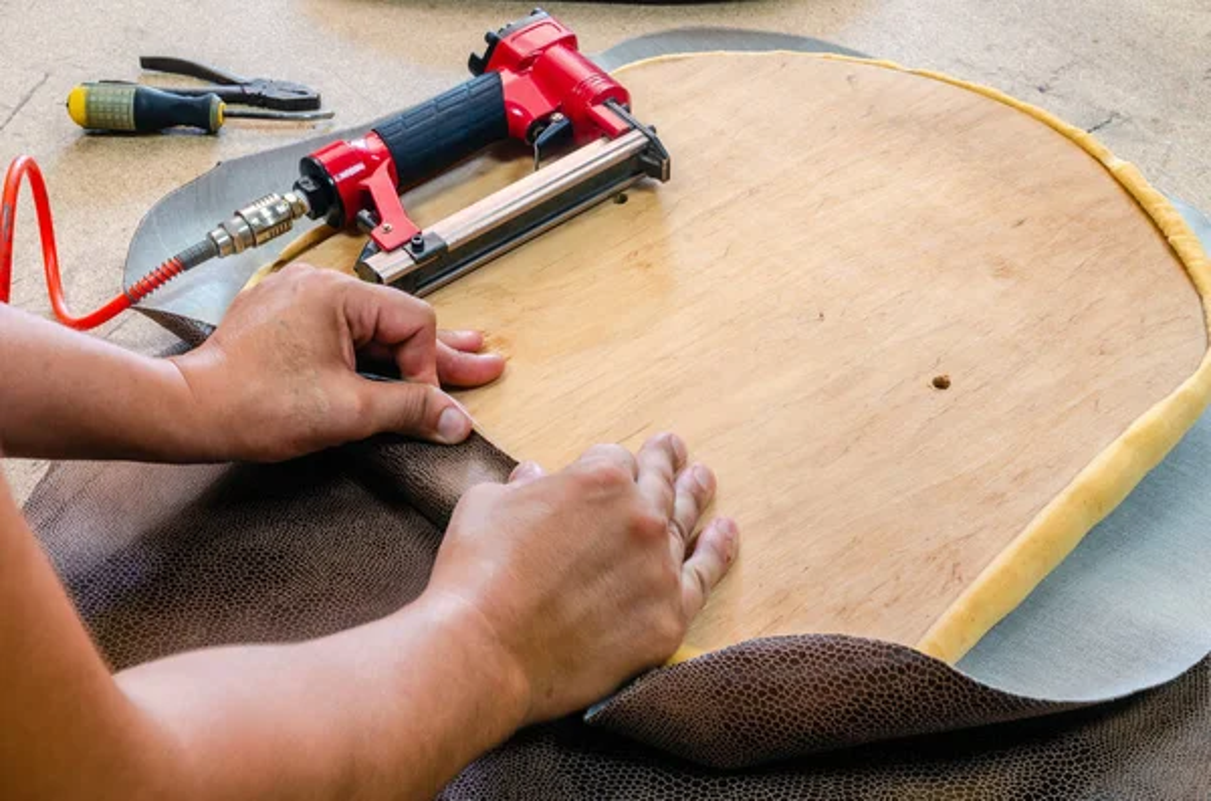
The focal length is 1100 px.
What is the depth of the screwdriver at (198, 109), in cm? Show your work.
Edge pixels: (66, 109), (331, 112)
Physical size parallel to the image plane ≈ 33.3 cm
Size in pixels = √((331 - 66)² + (112 - 109)²) = 265 px
Distance from the camera = focal length × physical size / size in pixels = 1100 × 33.3 / 265 = 138.2 cm
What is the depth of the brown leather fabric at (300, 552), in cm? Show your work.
Edge pixels: (24, 510), (512, 470)
Physical size parallel to the image plane ≈ 36.0 cm
Size in pixels = √((512 - 24)² + (510 - 470)²) = 490 px
Distance from the camera = focal length × physical size / size in pixels = 1100 × 36.0 / 490 = 80.8 cm
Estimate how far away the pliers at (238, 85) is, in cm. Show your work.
Edge pixels: (141, 66), (322, 106)
Physical size parallel to the image plane ≈ 24.3 cm
Size in pixels = √((322 - 141)² + (106 - 66)²) = 185 px
Distance from the camera = focal length × physical size / size in pixels = 1100 × 24.3 / 185 = 144.5 cm
